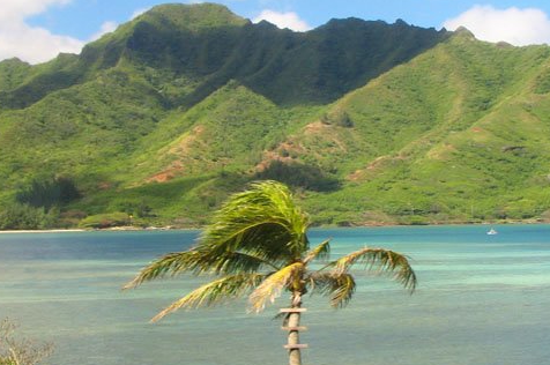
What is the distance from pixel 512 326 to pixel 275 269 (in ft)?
119

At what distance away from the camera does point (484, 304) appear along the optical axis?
57.8m

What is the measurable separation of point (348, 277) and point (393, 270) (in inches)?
31.0

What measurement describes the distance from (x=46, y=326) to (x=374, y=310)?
69.0 ft

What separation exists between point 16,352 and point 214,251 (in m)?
5.55

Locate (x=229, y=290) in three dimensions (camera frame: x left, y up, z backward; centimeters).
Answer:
(70, -168, -1300)

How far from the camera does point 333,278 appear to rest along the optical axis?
13.2 metres

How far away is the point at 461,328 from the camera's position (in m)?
46.1

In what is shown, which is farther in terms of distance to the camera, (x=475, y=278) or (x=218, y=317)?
(x=475, y=278)

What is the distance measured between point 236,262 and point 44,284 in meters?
69.2

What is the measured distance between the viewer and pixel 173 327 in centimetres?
4935

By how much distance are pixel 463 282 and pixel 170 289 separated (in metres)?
26.2

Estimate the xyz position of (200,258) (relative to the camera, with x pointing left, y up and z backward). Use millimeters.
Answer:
(1125, -1159, -12834)

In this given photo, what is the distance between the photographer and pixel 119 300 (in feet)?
209

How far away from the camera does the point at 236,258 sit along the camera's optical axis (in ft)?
43.0

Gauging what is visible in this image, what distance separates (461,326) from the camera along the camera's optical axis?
4708 cm

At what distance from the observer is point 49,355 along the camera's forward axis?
3622 centimetres

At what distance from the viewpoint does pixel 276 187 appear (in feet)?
43.8

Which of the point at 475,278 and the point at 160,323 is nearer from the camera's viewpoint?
the point at 160,323

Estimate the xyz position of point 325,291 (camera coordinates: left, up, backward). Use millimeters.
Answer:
(-888, -1926, -14618)
